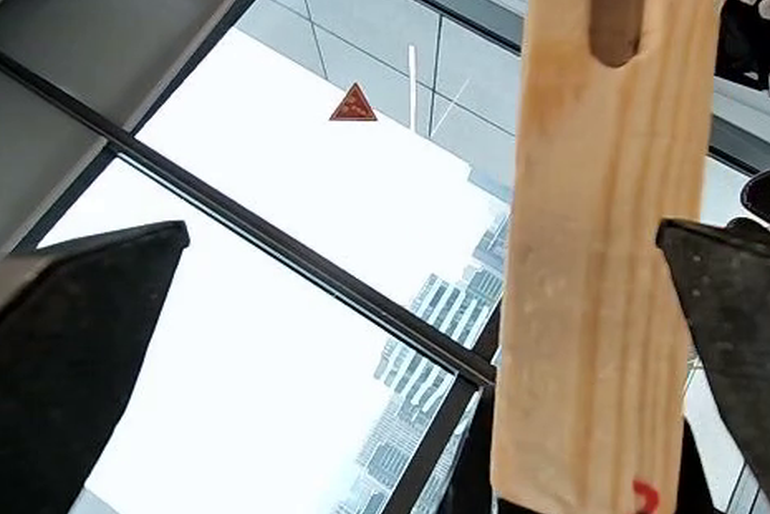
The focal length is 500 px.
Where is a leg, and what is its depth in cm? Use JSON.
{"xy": [623, 138], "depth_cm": 9.7}
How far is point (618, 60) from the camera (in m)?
0.098
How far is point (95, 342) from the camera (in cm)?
6.8
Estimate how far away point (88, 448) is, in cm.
6.7
